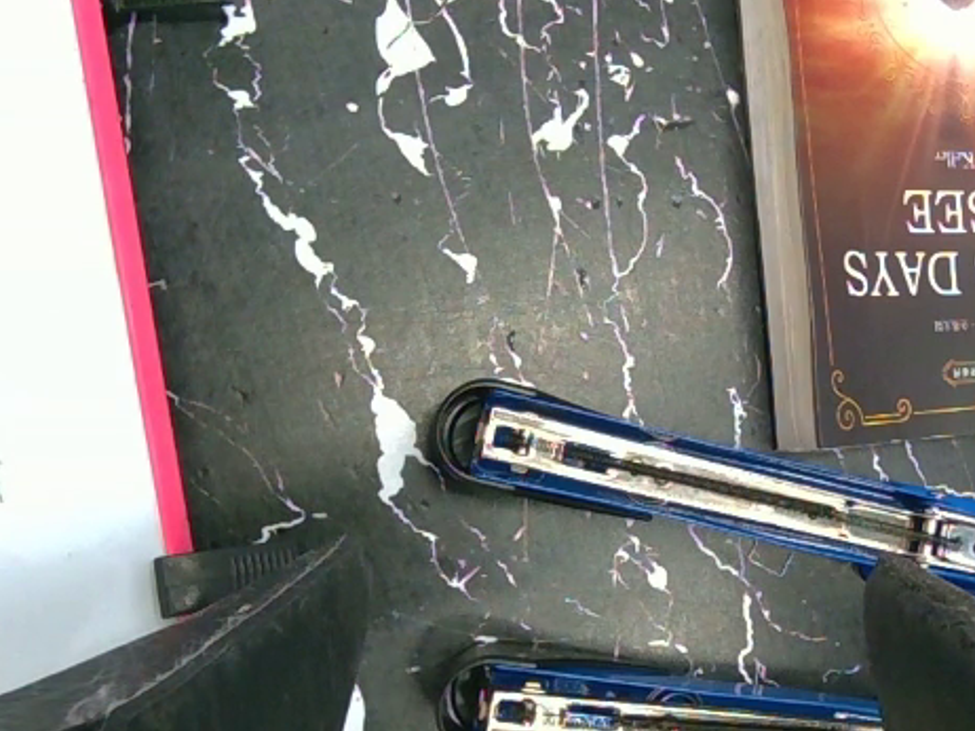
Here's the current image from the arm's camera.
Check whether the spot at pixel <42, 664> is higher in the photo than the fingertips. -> no
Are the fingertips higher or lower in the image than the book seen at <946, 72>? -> lower
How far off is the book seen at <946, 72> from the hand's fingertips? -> 215 mm
